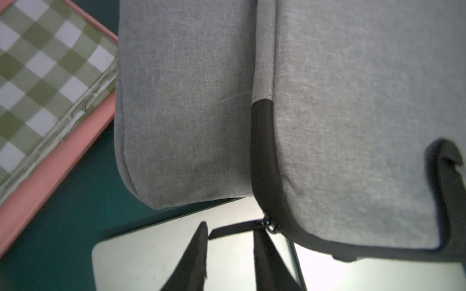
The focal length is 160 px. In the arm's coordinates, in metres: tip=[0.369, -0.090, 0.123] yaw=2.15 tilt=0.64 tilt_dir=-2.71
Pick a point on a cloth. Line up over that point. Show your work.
Cloth: pixel (59, 67)
Spot straight below the gripper: (221, 201)
Gap right in the image: about -0.195 m
Gap up in the image: about 0.149 m
Image right, in the arm's axes = (cos(yaw), sin(yaw)) = (cos(2.15), sin(2.15)) = (-0.547, 0.837)
Image up, in the arm's axes = (-sin(yaw), cos(yaw)) = (-0.837, -0.547)
Move = gap right * image right + gap up * image up = -0.195 * (-0.547, 0.837) + 0.149 * (-0.837, -0.547) = (-0.018, -0.245) m
New position = tip + move = (0.369, -0.090) + (-0.018, -0.245) = (0.351, -0.335) m
Distance to move = sqrt((-0.018)^2 + (-0.245)^2) = 0.246 m
Lined up already (within 0.02 m)? 0.246 >= 0.02, so no
